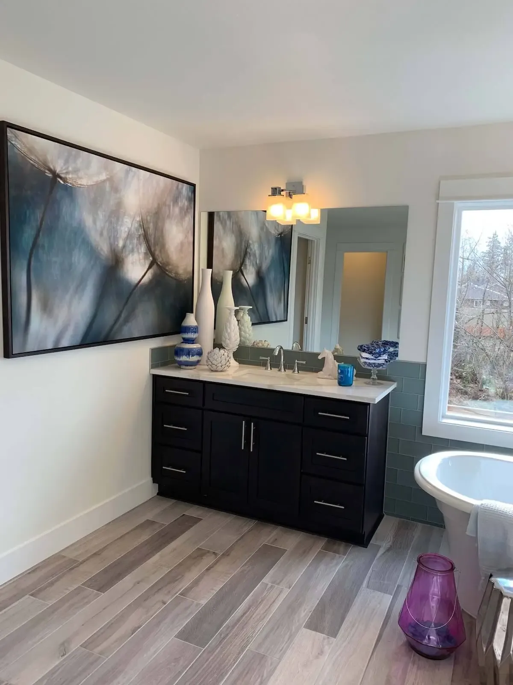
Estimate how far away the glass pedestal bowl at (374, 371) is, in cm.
319.9
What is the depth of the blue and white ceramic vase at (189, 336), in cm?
347.3
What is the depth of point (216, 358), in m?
3.38
